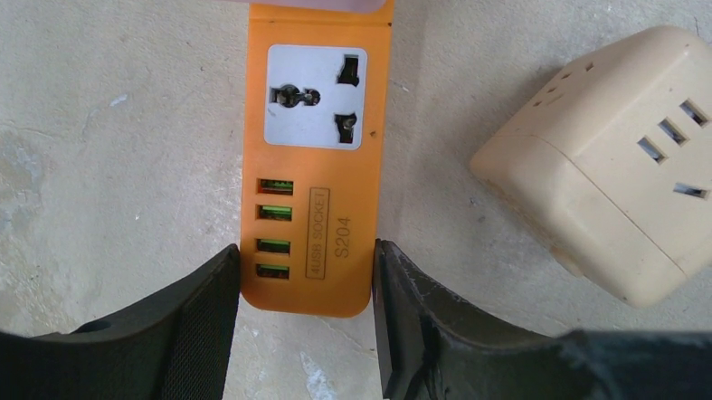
Coming at the beige cube adapter from the side nearest the gripper: is that from the left or right in the image?
(A) left (B) right
Answer: A
If the beige cube adapter were pushed to the right in the image, would it end up nearer the photo's centre?
(A) yes (B) no
Answer: B
